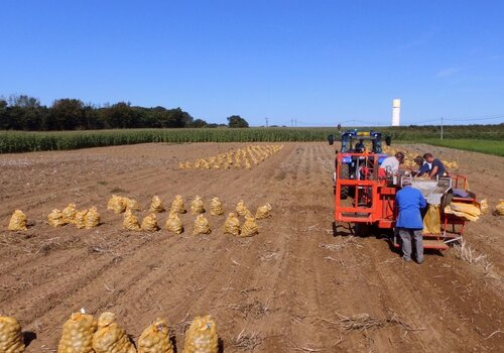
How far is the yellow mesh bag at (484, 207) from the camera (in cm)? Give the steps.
Endpoints: (483, 198), (485, 213)
Actual size: about 38.8 cm
Apparent size = sqrt((485 - 483)^2 + (213 - 198)^2) = 15 px
Focal length: about 440 px
Distance = focal length * actual size / apparent size = 440 * 38.8 / 15 = 1138.1 cm
